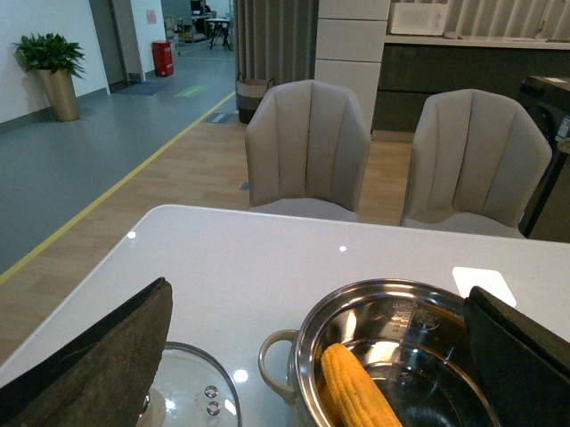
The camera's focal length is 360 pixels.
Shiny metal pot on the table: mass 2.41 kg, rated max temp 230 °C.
What's the distance to the spot at (199, 412) from the camera position? No need to be exact.
42 centimeters
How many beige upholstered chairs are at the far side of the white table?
Two
Find which of the spot at (290, 397) and the spot at (391, 332) lies farther from the camera.
The spot at (391, 332)
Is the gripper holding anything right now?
No, the fingers are open with nothing gripped between them.
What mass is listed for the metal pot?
2.41 kg
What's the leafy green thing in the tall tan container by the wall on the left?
A potted plant
Quick one: depth of the corn seen at (356, 387)? No need to be exact.
33 centimeters
What is the distance between the camera and the spot at (92, 279)? No need to be exact.
63 centimeters
